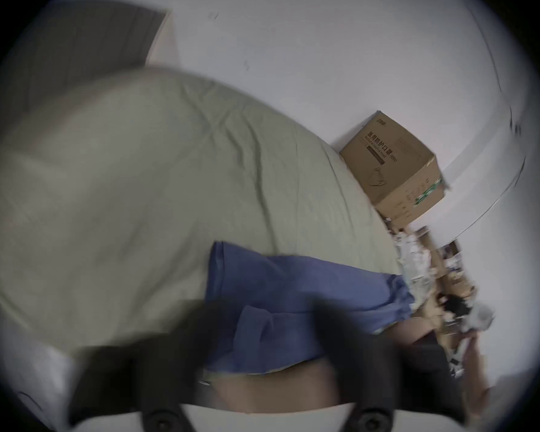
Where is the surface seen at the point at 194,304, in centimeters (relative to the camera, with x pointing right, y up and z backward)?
(-7.4, -8.6, -14.4)

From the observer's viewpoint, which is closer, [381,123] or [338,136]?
[381,123]

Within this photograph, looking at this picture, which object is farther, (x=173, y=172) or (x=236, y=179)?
(x=236, y=179)

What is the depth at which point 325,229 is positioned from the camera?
37.7 cm

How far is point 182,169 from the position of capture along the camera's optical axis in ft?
0.801

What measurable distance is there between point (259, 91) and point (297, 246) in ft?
3.357

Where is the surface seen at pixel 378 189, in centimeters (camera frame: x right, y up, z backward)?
(64.7, 16.2, -89.7)

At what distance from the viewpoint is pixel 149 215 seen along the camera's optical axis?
171mm

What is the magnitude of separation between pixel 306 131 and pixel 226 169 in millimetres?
911

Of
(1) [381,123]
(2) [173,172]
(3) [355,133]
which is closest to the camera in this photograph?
(2) [173,172]

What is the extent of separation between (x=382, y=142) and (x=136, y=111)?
1271 mm

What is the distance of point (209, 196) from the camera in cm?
24.2

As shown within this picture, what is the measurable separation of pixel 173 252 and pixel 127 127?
271 millimetres

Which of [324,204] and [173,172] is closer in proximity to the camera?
[173,172]

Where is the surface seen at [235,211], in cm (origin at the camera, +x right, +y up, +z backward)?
(-5.2, 0.6, -25.3)

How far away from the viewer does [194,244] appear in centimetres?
18.6

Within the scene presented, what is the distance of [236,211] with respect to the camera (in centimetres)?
25.4

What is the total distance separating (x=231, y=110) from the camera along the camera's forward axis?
0.535 meters

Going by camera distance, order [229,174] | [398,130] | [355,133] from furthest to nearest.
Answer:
[355,133] → [398,130] → [229,174]

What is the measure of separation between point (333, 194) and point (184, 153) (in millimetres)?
457

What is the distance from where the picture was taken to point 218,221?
22.5 cm

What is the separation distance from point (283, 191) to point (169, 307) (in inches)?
11.81

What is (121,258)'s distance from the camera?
0.413 ft
